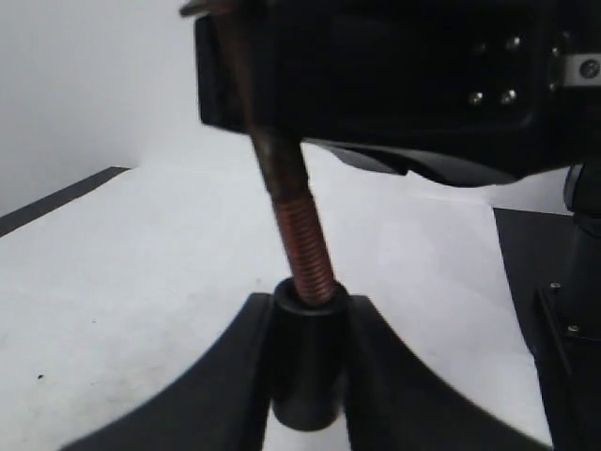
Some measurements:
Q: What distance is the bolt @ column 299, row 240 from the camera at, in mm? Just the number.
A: 102
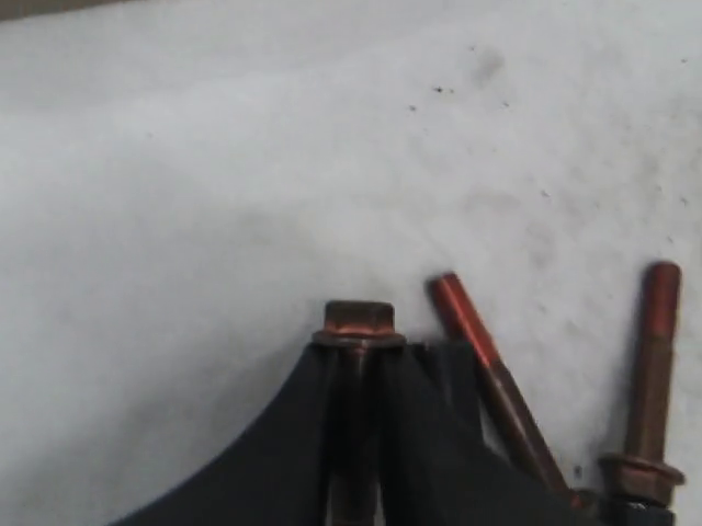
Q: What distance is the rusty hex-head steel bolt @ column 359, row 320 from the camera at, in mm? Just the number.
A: 114
